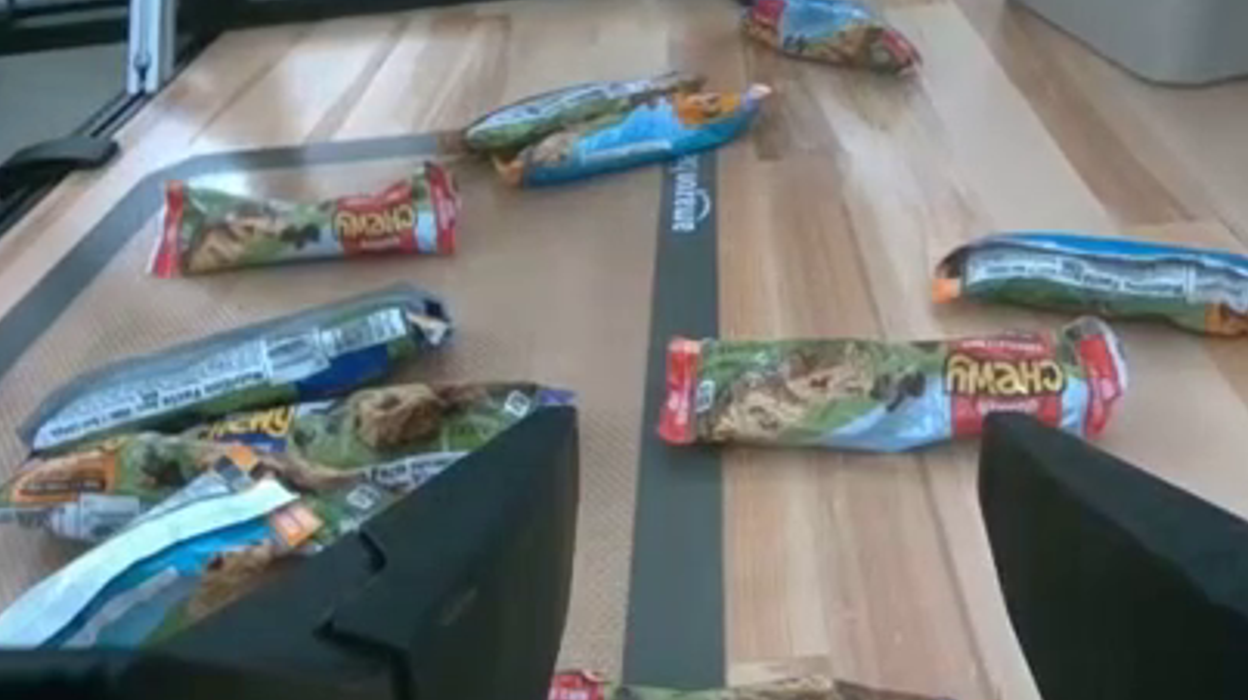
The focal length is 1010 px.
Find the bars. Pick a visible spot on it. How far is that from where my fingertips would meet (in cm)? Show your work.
Where the fingertips would meet: pixel (781, 442), depth: about 10.9 cm
Bars: pixel (887, 385), depth: about 29.0 cm
Forward = object depth - fingertip depth = 29.0 - 10.9 = 18.1 cm
Right of the fingertips: about 4.8 cm
Down from the fingertips: about 1.4 cm
Distance = sqrt(forward^2 + right^2 + down^2) = sqrt(18.1^2 + 4.8^2 + 1.4^2) = 18.8 cm
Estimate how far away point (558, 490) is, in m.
0.09
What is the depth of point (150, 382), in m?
0.32
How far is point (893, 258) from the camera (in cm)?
38.5
